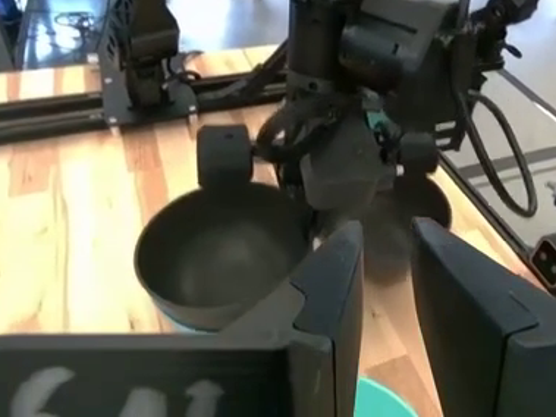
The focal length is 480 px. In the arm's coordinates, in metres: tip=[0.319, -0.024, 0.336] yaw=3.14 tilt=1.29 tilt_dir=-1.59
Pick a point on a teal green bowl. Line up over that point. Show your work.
Teal green bowl: at (376, 394)
Spot straight below the gripper: below the image
Error right in the image ~ 0.035 m
Error up in the image ~ 0.104 m
Image right, in the arm's axes = (cos(yaw), sin(yaw)) = (cos(3.14), sin(3.14)) = (-1.000, 0.002)
Image up, in the arm's axes = (-sin(yaw), cos(yaw)) = (-0.002, -1.000)
Move = error right * image right + error up * image up = 0.035 * (-1.000, 0.002) + 0.104 * (-0.002, -1.000) = (-0.035, -0.104) m
Goal = tip + move = (0.319, -0.024) + (-0.035, -0.104) = (0.284, -0.128) m
Length of the move = sqrt((-0.035)**2 + (-0.104)**2) = 0.110 m
Lined up before moving (within 0.02 m)? 0.110 >= 0.02, so no
